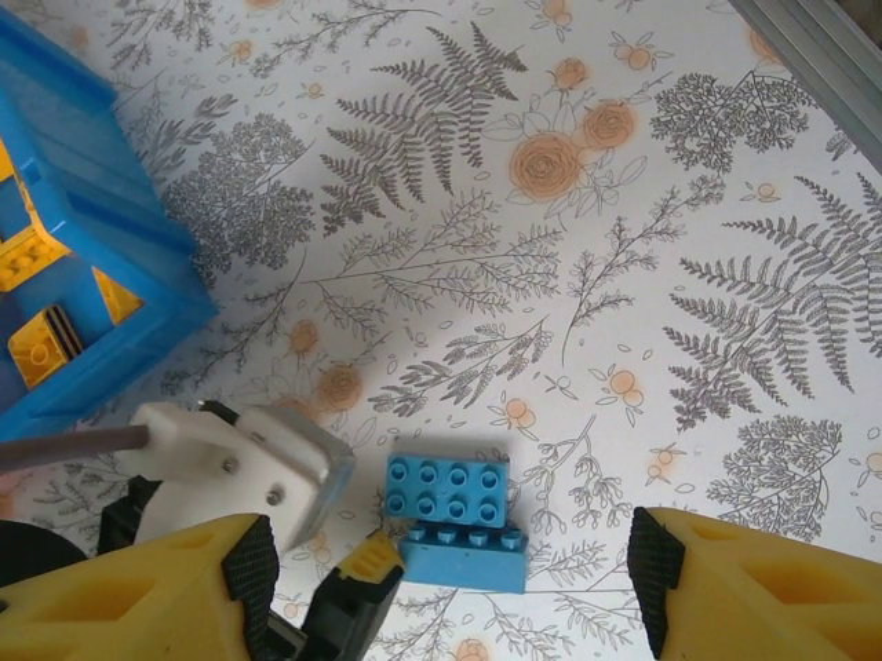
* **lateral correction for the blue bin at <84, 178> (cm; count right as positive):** -19.1
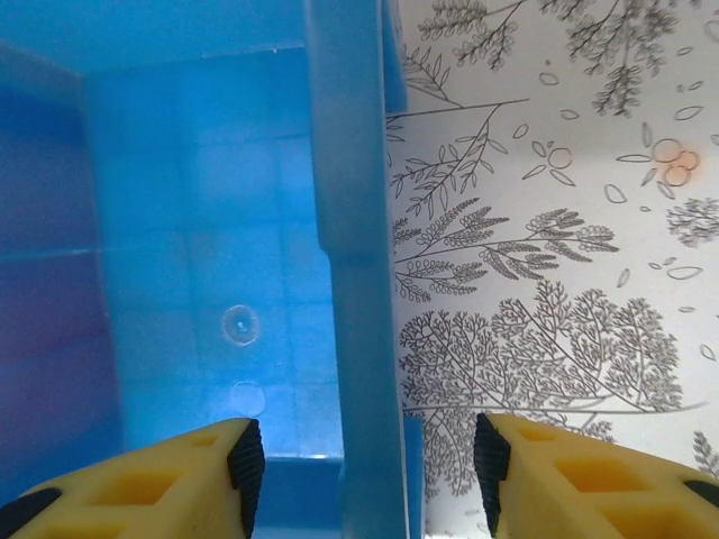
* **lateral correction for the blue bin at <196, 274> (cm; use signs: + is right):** -7.1
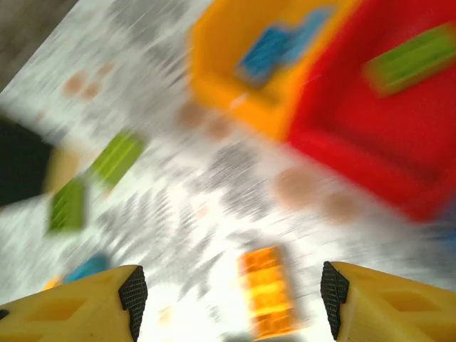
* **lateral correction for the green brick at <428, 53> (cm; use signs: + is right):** +16.9
